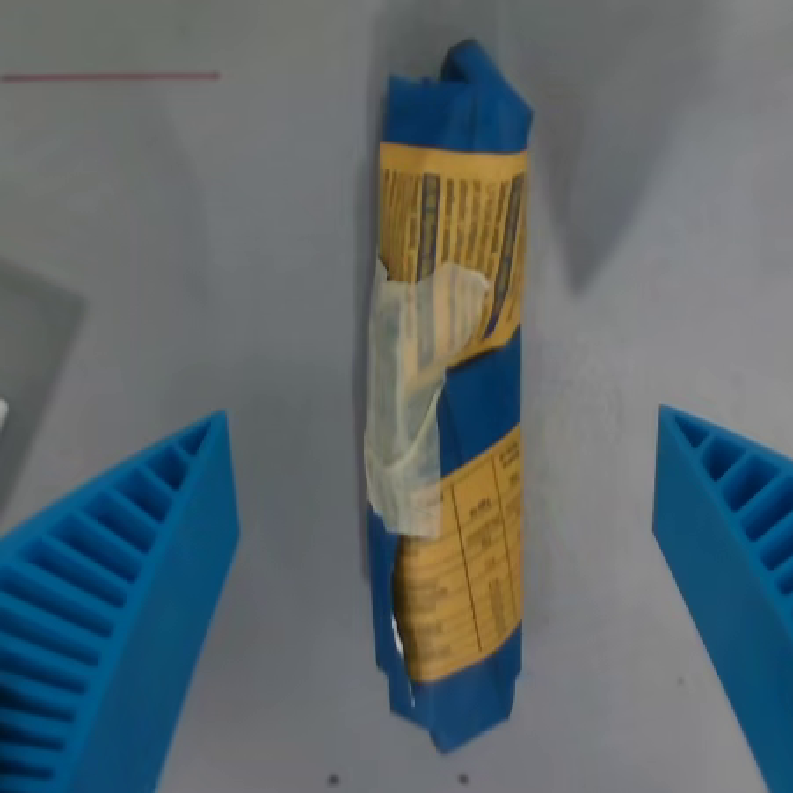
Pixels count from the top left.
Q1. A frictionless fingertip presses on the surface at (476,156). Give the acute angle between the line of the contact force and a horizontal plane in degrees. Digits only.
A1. 82

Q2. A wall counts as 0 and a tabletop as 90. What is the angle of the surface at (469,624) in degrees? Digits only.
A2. 56

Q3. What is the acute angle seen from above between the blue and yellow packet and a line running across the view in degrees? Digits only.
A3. 88

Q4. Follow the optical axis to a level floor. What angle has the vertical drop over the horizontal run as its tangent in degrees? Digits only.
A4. 68

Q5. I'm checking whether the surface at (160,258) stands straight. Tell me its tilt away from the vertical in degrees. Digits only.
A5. 90

